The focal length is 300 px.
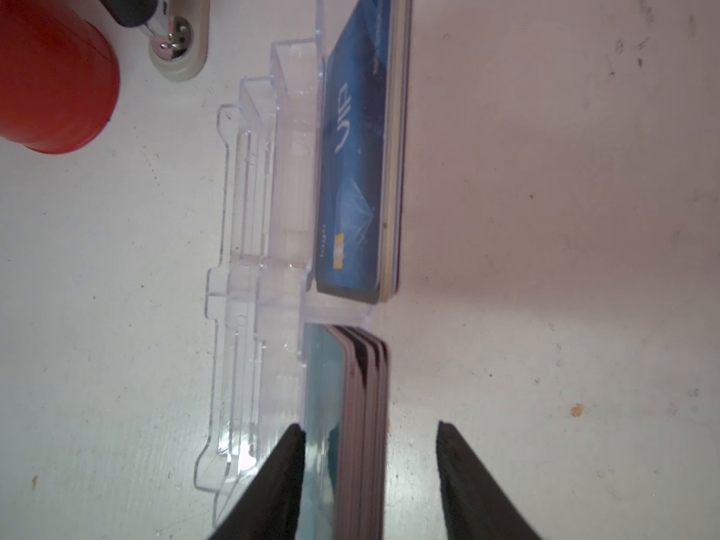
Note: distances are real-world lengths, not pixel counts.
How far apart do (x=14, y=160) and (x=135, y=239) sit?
11.0 centimetres

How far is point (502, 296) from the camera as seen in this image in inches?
7.09

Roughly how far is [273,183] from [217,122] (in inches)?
2.14

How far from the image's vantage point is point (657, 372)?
169mm

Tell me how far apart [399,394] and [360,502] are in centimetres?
11.8

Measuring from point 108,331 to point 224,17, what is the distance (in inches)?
8.42

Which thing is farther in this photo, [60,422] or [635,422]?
[60,422]

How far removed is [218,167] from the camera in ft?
0.667

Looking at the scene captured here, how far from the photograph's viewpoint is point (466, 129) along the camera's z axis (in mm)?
186

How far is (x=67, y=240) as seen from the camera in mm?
215

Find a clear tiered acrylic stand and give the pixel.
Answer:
(251, 234)

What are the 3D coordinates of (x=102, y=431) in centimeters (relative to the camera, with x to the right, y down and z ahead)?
(-17.3, 10.2, 20.7)

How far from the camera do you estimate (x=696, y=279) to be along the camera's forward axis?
169 mm

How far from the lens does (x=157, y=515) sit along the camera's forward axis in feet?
0.660

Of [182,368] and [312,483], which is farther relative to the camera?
[182,368]

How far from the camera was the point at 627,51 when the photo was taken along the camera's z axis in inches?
6.97

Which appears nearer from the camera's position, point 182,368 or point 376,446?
point 376,446

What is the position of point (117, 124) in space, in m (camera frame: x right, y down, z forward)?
(-0.167, -0.095, 0.213)
